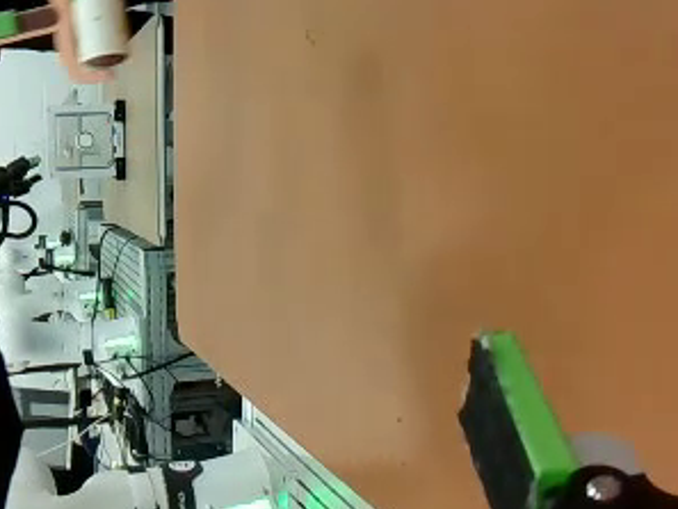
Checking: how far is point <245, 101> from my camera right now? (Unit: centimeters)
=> 91.9 cm
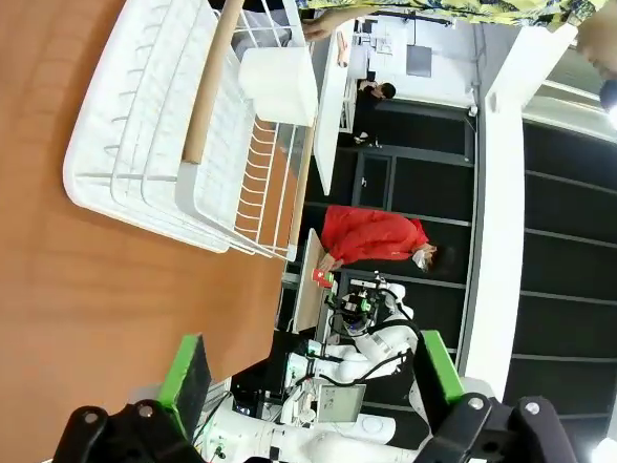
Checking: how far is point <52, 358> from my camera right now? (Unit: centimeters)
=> 27.3 cm
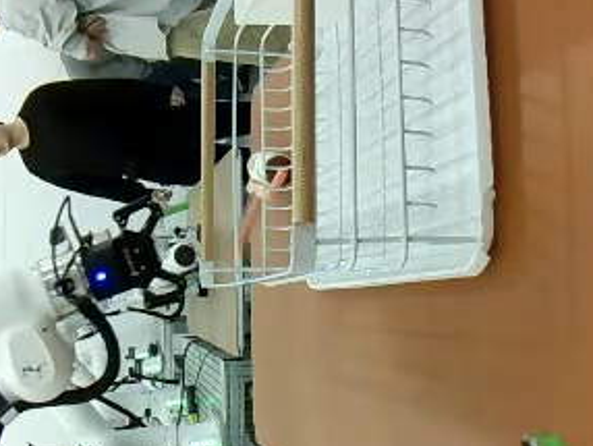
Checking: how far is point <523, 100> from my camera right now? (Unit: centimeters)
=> 48.1 cm
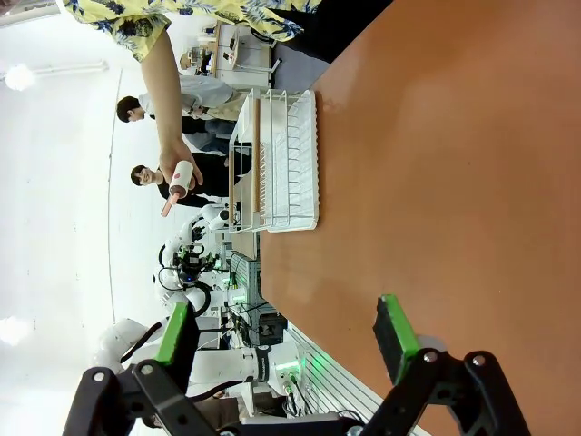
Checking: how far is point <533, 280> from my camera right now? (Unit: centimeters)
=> 23.1 cm
